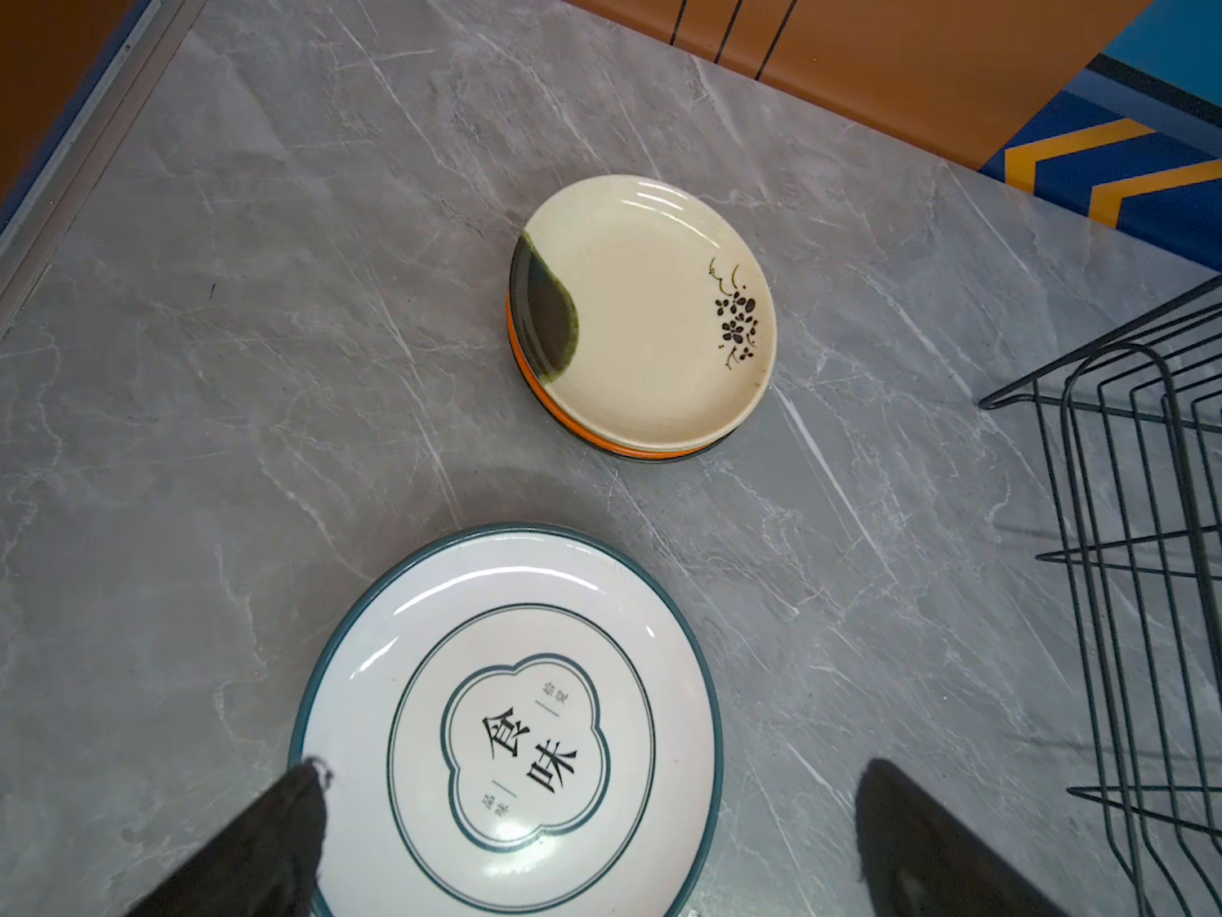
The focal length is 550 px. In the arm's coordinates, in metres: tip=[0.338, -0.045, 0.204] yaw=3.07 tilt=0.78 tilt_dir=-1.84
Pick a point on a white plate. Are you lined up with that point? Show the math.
White plate: pixel (511, 723)
Spot straight below the gripper: (515, 714)
Gap right in the image ≈ -0.002 m
Gap up in the image ≈ -0.004 m
Image right, in the arm's axes = (cos(yaw), sin(yaw)) = (cos(3.07), sin(3.07)) = (-0.997, 0.072)
Image up, in the arm's axes = (-sin(yaw), cos(yaw)) = (-0.072, -0.997)
Move = gap right × image right + gap up × image up = -0.002 × (-0.997, 0.072) + (-0.004) × (-0.072, -0.997) = (0.002, 0.004) m
Goal = tip + move = (0.338, -0.045) + (0.002, 0.004) = (0.340, -0.041) m
Distance to move = √(0.002² + 0.004²) = 0.004 m
Lined up (within 0.02 m)? 0.004 < 0.02, so yes
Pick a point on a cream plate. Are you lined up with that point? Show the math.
Cream plate: pixel (642, 315)
Spot straight below the gripper: (515, 714)
Gap right in the image ≈ 0.066 m
Gap up in the image ≈ 0.200 m
Image right, in the arm's axes = (cos(yaw), sin(yaw)) = (cos(3.07), sin(3.07)) = (-0.997, 0.072)
Image up, in the arm's axes = (-sin(yaw), cos(yaw)) = (-0.072, -0.997)
Move = gap right × image right + gap up × image up = 0.066 × (-0.997, 0.072) + 0.200 × (-0.072, -0.997) = (-0.080, -0.195) m
Goal = tip + move = (0.338, -0.045) + (-0.080, -0.195) = (0.258, -0.240) m
Distance to move = √((-0.080)² + (-0.195)²) = 0.211 m
Lined up (within 0.02 m)? 0.211 ≥ 0.02, so no
